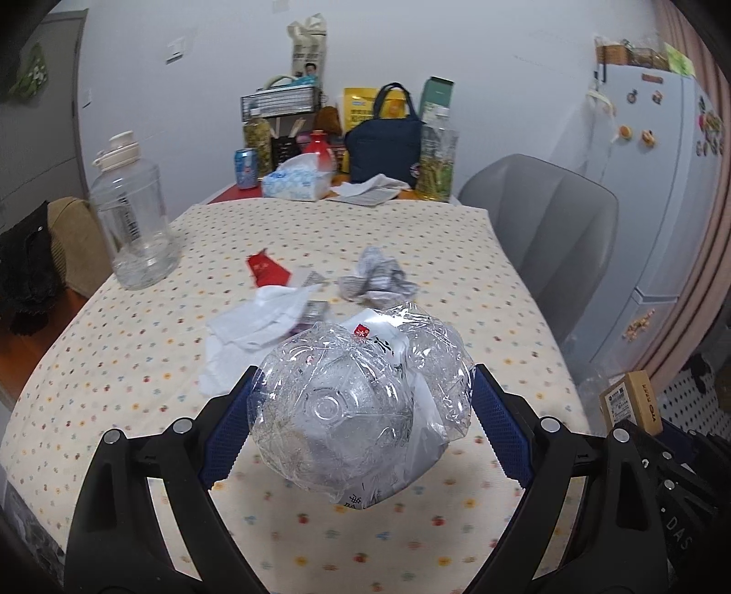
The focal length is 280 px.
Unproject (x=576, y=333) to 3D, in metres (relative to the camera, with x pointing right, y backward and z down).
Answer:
(0.945, -0.990, 0.184)

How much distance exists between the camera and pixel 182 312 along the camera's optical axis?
0.286 m

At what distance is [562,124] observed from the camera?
79.1cm

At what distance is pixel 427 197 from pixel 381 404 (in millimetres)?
620

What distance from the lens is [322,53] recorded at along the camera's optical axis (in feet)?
2.250

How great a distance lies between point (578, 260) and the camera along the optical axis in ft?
1.596

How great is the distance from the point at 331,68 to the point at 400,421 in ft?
3.517

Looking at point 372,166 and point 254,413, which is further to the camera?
point 372,166

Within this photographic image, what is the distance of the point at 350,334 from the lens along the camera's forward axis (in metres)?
0.111

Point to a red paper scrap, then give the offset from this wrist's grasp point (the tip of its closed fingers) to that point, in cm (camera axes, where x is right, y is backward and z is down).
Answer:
(265, 270), offset (-12.7, -21.4, -6.3)

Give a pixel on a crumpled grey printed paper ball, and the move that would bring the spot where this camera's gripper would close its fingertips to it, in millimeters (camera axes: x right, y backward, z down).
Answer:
[377, 279], offset (13, -151, -48)

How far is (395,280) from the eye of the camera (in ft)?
0.957

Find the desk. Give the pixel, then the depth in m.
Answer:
(137, 411), 0.175 m

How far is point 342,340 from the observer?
0.352 feet

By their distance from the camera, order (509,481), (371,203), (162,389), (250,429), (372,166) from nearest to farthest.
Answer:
(250,429) → (509,481) → (162,389) → (371,203) → (372,166)

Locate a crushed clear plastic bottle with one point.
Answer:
(357, 402)

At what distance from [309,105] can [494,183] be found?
0.609 m

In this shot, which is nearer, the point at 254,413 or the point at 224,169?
the point at 254,413

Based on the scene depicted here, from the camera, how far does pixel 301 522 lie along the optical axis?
132 mm

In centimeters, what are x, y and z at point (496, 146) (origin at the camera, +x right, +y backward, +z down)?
(50.9, -89.7, -56.4)

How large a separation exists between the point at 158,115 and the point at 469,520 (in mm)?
1481
